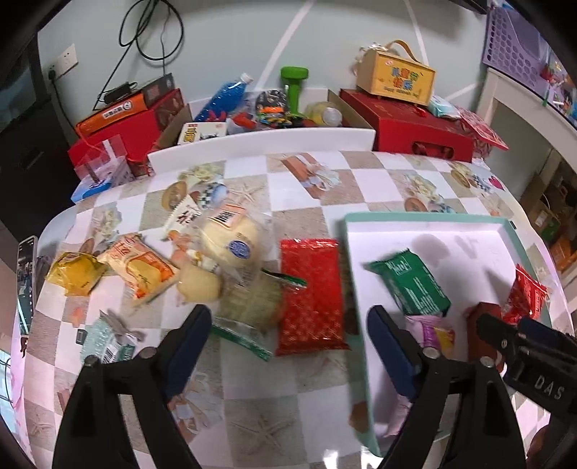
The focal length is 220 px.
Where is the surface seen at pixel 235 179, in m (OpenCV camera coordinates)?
(-0.073, -0.096, 0.294)

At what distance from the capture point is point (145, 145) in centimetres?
39.0

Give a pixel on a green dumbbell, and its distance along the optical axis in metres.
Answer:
[294, 86], 0.472 metres

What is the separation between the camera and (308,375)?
0.535 ft

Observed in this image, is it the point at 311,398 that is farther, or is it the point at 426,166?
the point at 426,166

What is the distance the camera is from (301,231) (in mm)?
253

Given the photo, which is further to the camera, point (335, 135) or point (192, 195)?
point (335, 135)

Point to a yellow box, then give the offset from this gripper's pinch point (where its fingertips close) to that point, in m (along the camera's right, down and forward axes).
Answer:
(396, 77), offset (0.290, -0.486, 0.273)

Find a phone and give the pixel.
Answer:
(26, 274)

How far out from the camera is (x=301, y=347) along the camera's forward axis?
0.555ft

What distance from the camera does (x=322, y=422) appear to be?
0.452ft

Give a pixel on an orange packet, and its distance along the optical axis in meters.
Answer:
[139,265], 0.184 meters

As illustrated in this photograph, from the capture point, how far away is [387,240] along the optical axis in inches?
9.43

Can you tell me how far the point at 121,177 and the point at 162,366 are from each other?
19.77 inches

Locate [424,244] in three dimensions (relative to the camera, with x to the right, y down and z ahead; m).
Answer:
(0.167, -0.004, 0.234)

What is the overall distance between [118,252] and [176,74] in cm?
55.9

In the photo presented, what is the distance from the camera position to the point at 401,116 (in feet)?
1.29

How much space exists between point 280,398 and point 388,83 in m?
0.68

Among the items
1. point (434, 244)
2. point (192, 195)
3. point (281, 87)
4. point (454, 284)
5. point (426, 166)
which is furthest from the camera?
point (281, 87)

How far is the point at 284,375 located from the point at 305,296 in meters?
0.07

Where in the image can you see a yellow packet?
[75,272]

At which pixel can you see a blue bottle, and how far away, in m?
(225, 96), 0.443 m

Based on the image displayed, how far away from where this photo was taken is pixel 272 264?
0.747 ft
